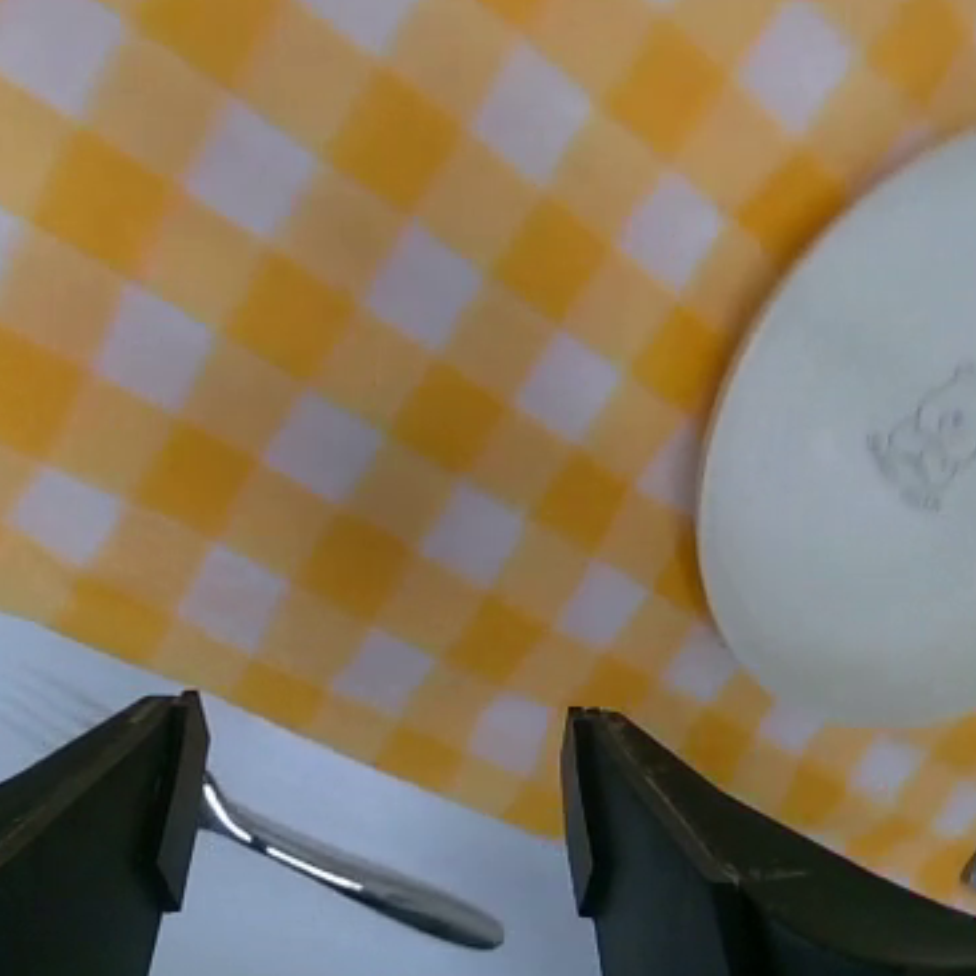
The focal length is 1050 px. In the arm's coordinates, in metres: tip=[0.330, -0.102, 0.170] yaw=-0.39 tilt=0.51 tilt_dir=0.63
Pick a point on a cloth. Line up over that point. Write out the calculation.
Cloth: at (254, 326)
Where the gripper would land: (240, 430)
Offset right in the image ≈ 0.006 m
Offset up in the image ≈ 0.027 m
Image right, in the arm's axes = (cos(yaw), sin(yaw)) = (cos(-0.39), sin(-0.39)) = (0.925, -0.380)
Image up, in the arm's axes = (-sin(yaw), cos(yaw)) = (0.380, 0.925)
Move = offset right × image right + offset up × image up = 0.006 × (0.925, -0.380) + 0.027 × (0.380, 0.925) = (0.016, 0.023) m
Target = tip + move = (0.330, -0.102) + (0.016, 0.023) = (0.346, -0.079) m
Distance to move = √(0.016² + 0.023²) = 0.028 m
Already lined up (within 0.02 m)? 0.028 ≥ 0.02, so no
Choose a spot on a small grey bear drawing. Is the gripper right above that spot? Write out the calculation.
Small grey bear drawing: at (942, 433)
Where the gripper would land: (240, 430)
Offset right in the image ≈ 0.226 m
Offset up in the image ≈ -0.016 m
Image right, in the arm's axes = (cos(yaw), sin(yaw)) = (cos(-0.39), sin(-0.39)) = (0.925, -0.380)
Image up, in the arm's axes = (-sin(yaw), cos(yaw)) = (0.380, 0.925)
Move = offset right × image right + offset up × image up = 0.226 × (0.925, -0.380) + (-0.016) × (0.380, 0.925) = (0.203, -0.101) m
Target = tip + move = (0.330, -0.102) + (0.203, -0.101) = (0.533, -0.203) m
Distance to move = √(0.203² + (-0.101)²) = 0.227 m
Lined up (within 0.02 m)? 0.227 ≥ 0.02, so no
